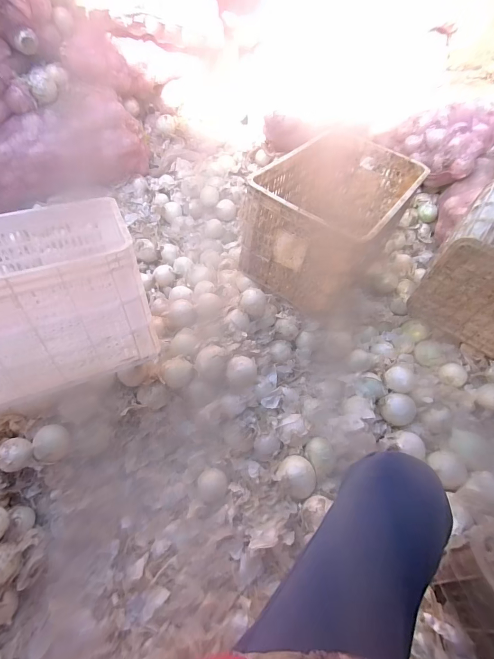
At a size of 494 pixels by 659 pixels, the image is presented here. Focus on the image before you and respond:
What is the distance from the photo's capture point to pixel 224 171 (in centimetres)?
141.8

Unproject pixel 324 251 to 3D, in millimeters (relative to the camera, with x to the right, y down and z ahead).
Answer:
(195, -198, 852)

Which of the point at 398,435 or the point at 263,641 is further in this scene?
the point at 398,435

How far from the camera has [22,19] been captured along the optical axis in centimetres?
105.2

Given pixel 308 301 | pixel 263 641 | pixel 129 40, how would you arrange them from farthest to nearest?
pixel 129 40 > pixel 308 301 > pixel 263 641

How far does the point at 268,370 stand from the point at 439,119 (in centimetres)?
124.5

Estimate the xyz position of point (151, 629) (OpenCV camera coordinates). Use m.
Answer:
(-0.184, 0.582, 0.653)

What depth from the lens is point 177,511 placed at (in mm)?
786

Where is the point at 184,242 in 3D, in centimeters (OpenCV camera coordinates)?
(-24.2, -33.4, 129.6)

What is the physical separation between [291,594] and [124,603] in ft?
1.52

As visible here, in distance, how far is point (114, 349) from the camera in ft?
2.50

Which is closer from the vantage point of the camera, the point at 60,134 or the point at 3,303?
the point at 3,303

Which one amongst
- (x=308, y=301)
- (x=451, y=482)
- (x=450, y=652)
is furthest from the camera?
(x=308, y=301)

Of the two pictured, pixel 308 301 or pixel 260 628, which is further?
pixel 308 301

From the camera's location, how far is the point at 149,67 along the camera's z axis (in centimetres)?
129.9

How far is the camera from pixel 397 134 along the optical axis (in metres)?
1.41

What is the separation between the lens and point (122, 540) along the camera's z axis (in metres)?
0.74

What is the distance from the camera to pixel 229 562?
2.303ft

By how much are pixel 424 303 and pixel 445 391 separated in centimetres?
28.5

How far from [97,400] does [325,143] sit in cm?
110.4

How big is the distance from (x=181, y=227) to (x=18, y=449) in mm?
923

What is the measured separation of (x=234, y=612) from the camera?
0.64m

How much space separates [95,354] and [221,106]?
128.5 cm
